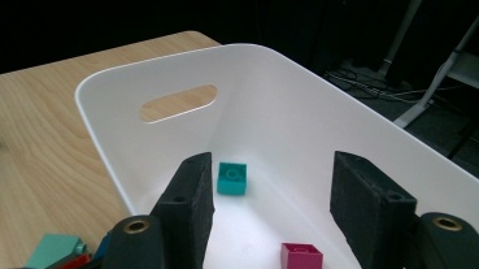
Operator: the teal block near (233, 170) how wide
Robot: 1.2 inches
Operator: Between the teal block near (233, 170) and the magenta block near (301, 257), what's closest to the camera?
Robot: the magenta block
